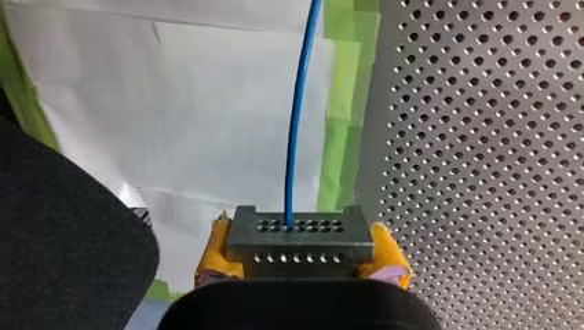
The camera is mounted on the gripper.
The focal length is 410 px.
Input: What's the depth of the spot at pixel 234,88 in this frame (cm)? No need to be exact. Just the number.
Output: 46
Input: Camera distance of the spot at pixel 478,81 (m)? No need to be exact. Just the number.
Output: 0.39
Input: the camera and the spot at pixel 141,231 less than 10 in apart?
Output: no
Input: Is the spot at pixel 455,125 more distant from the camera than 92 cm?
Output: no
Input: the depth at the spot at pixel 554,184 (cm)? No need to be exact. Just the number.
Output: 43
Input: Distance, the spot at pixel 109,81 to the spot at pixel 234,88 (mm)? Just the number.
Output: 161
